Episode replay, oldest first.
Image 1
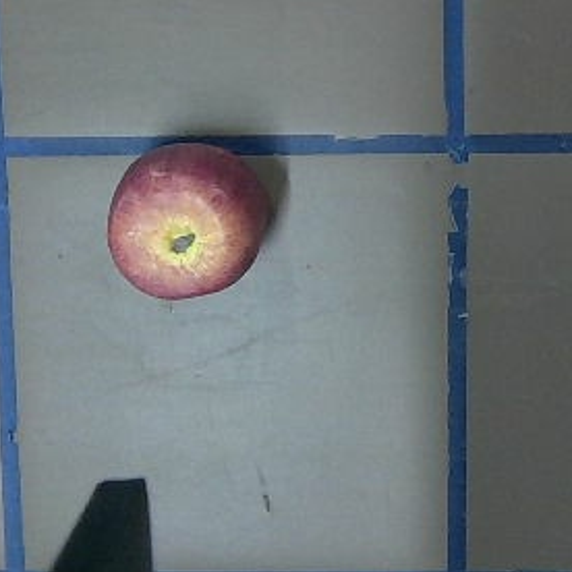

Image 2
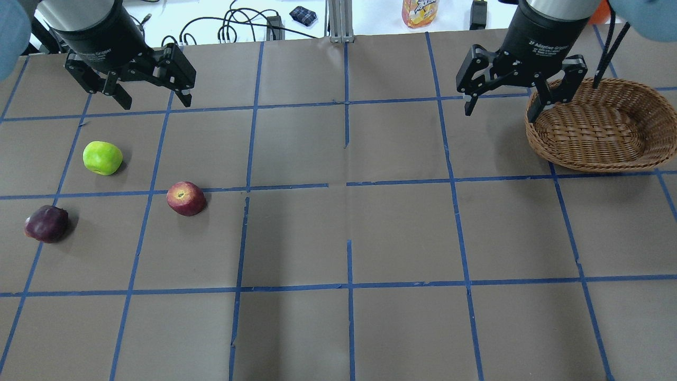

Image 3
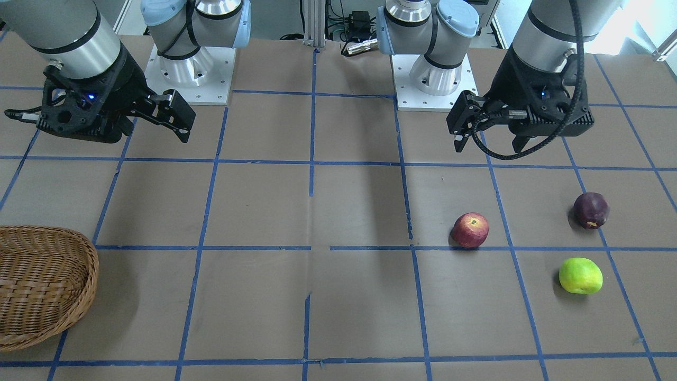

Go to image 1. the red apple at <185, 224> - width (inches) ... 3.0
